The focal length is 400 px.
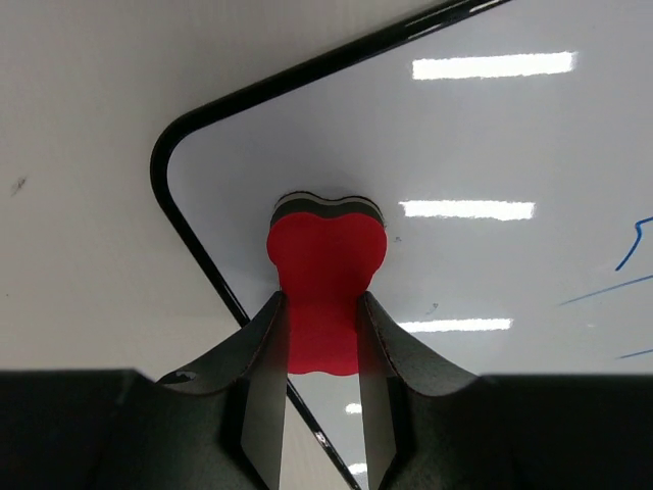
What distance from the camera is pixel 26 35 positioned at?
120 mm

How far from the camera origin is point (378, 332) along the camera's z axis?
101mm

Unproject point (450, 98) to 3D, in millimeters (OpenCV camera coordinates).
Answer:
(38, -47, 123)

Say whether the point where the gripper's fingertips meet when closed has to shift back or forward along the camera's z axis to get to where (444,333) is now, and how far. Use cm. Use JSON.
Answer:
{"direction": "forward", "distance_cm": 2.5}

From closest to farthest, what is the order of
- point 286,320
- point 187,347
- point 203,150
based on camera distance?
point 286,320 → point 203,150 → point 187,347

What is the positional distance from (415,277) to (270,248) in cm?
6.1

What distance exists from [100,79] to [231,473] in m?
0.123

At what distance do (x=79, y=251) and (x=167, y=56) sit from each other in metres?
0.089

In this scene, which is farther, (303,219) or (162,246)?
(162,246)

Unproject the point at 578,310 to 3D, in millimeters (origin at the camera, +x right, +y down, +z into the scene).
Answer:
(104, 25, 165)

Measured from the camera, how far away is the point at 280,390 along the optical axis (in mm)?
105

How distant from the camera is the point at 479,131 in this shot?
0.128 m

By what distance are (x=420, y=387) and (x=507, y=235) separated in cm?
10.1

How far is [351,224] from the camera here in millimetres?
128

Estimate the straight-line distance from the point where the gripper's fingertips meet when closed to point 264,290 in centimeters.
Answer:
3.0

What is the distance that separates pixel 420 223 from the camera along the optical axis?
0.480ft

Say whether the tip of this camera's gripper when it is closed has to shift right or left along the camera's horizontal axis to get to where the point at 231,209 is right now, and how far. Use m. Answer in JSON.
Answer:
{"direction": "left", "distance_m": 0.034}

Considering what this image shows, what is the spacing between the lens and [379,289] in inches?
6.42

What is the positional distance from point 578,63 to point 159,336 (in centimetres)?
19.0

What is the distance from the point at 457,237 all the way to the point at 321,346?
0.215 ft

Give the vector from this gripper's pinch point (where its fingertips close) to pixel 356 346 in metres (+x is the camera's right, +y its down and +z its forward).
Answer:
(0.012, 0.019, 0.004)

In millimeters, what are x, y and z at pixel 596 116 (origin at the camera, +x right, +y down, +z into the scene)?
(84, -42, 124)

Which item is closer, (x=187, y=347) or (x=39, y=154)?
(x=39, y=154)

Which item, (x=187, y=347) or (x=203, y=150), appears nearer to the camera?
(x=203, y=150)

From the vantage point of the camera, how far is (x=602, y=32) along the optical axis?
112mm

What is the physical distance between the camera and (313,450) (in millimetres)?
228

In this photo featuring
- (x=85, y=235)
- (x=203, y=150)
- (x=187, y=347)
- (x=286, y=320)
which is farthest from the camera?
(x=187, y=347)
